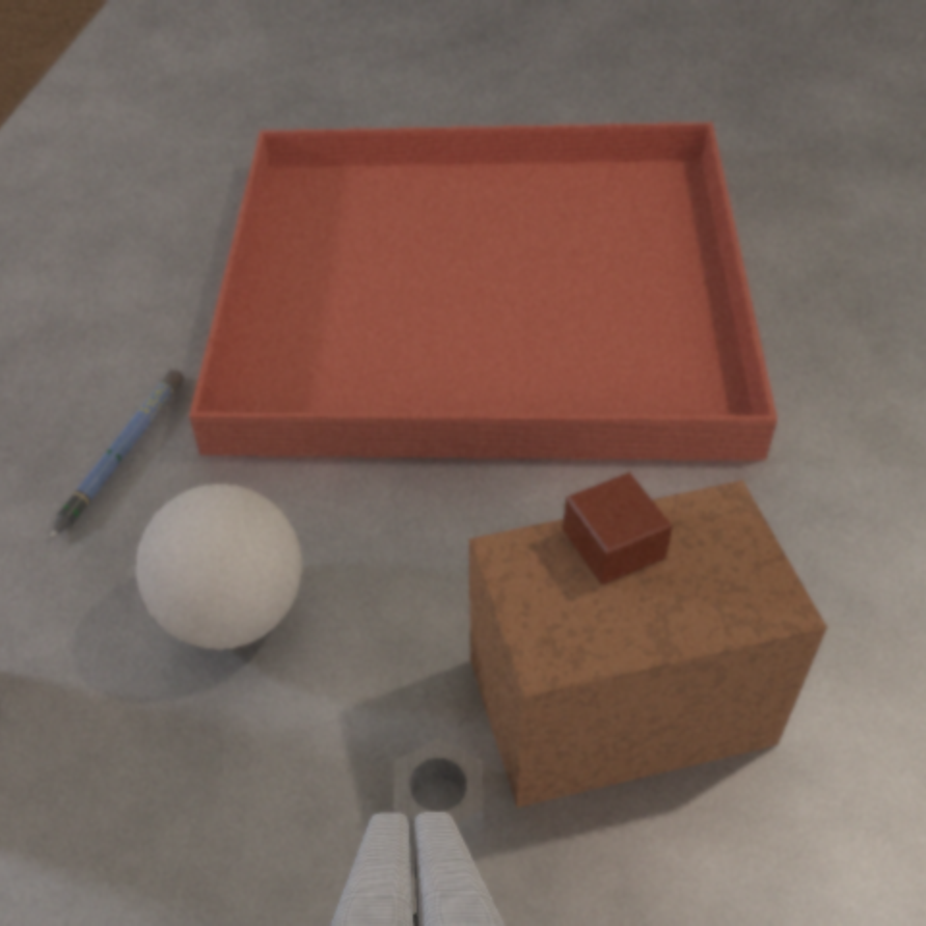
<question>What's the approach distance from the fingertips to the block at [616, 527]? No need to be exact.</question>
<answer>20 cm</answer>
<question>What's the approach distance from the fingertips to the ball? No need to be exact.</question>
<answer>25 cm</answer>
<question>What's the approach distance from the fingertips to the box at [639, 647]? No need to be exact.</question>
<answer>18 cm</answer>
